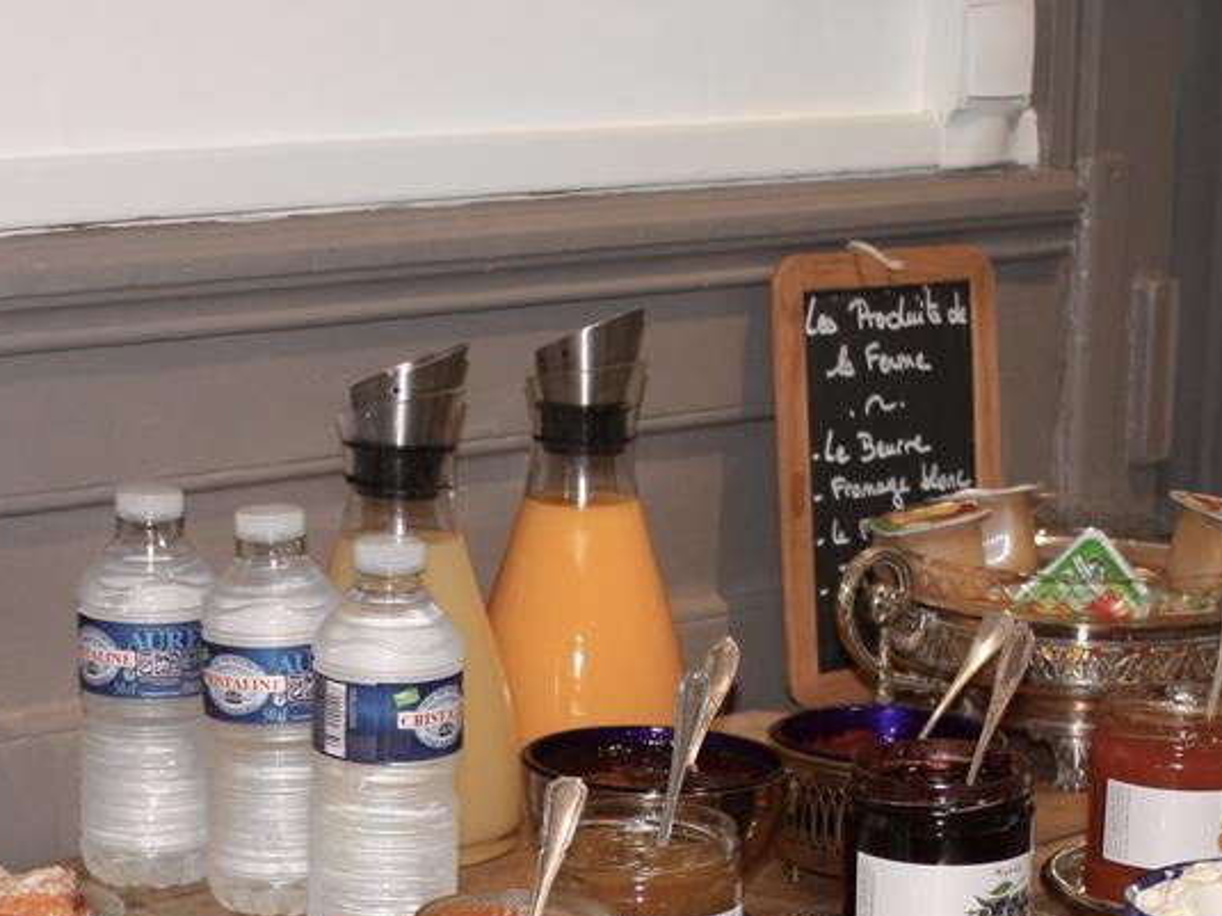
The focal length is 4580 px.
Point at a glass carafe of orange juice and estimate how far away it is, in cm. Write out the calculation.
Pixel: (428, 510)
Edges: (387, 371), (505, 850)
Size in pixels = √((505 − 387)² + (850 − 371)²) = 493 px
True size ≈ 24.1 cm
Depth = focal length × true size / size in pixels = 4580 × 24.1 / 493 = 223.9 cm
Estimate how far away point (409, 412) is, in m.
2.22
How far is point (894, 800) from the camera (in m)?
2.02
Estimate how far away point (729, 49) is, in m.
2.59
